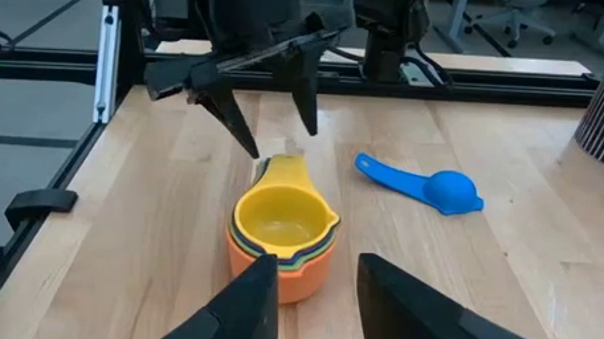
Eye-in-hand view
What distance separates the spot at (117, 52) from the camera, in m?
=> Around 0.538 m.
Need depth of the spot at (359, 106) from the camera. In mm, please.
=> Approximately 598 mm.
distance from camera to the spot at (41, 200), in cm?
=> About 38.3 cm from the camera.
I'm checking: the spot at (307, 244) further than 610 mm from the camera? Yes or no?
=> no
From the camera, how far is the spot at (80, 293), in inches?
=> Estimated at 12.3 in.
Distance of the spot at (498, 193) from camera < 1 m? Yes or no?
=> yes
